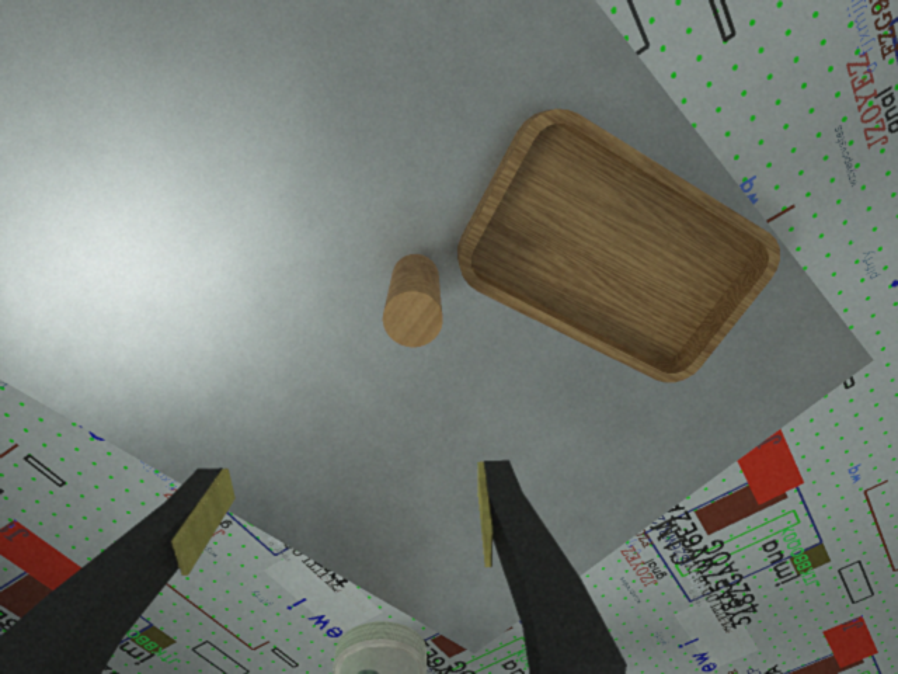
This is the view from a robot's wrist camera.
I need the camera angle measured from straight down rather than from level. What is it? 24°
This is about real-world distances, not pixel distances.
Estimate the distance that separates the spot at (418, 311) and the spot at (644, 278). 0.173 m
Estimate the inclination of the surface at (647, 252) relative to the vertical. 90°
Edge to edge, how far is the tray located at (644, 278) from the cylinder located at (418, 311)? 0.015 m
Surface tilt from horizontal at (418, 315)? 0°
